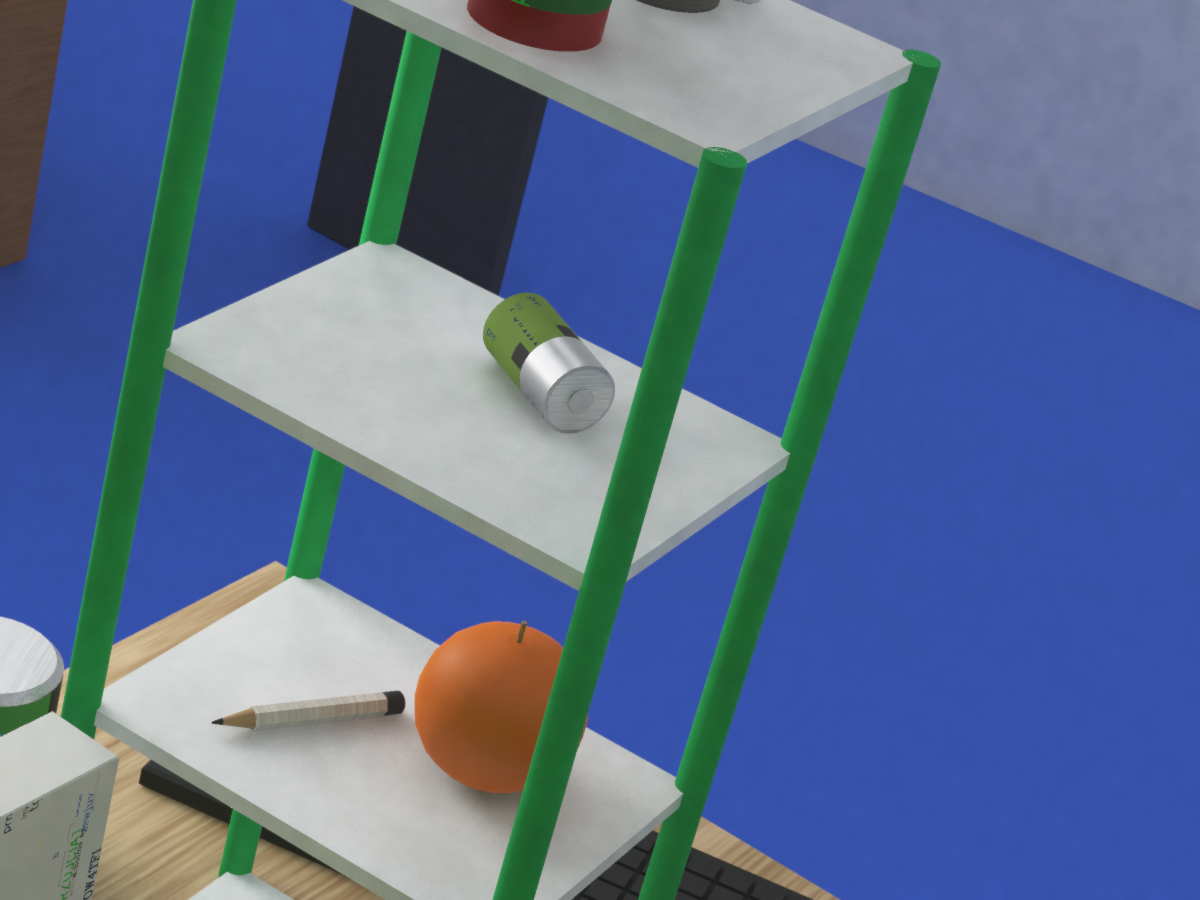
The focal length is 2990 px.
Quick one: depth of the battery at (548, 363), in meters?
1.23 m

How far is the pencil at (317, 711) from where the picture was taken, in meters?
1.33 m

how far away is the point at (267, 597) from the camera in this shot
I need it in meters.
1.42 m

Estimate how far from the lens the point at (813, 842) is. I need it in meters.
3.03 m

